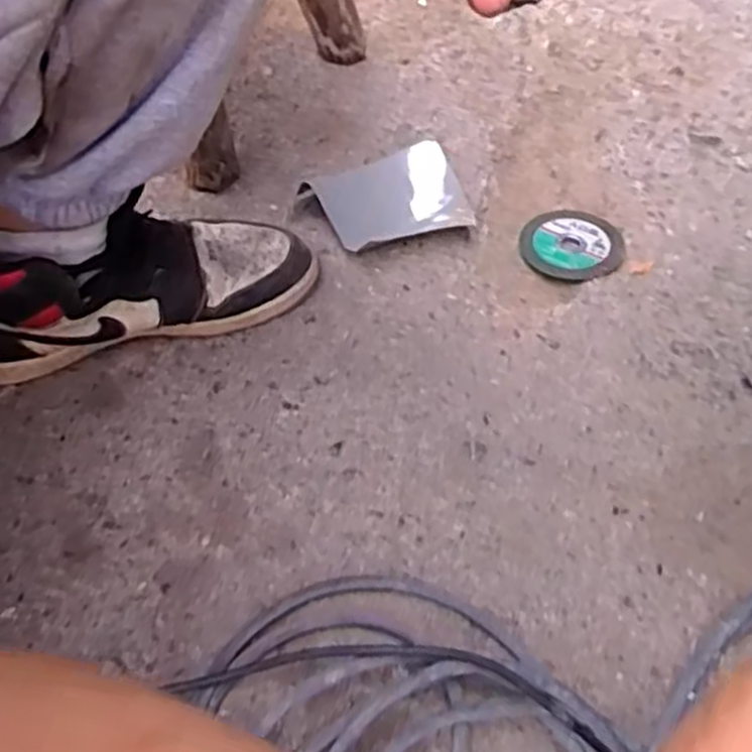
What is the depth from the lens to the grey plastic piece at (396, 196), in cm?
67.4
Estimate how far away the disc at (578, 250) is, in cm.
67.6
